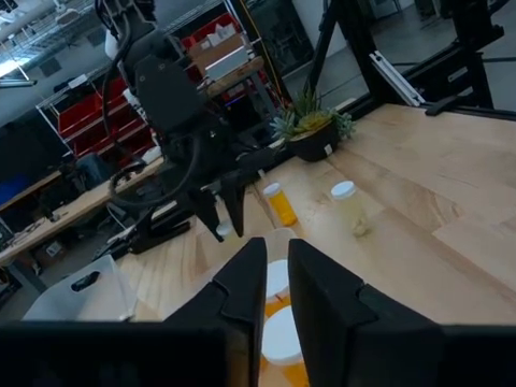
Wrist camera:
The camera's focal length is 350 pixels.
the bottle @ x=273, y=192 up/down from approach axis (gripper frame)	down by 4.2 in
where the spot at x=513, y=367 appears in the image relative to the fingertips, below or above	below
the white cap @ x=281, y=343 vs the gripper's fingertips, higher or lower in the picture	lower
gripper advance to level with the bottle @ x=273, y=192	14.4 in
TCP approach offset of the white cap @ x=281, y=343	3.3 in
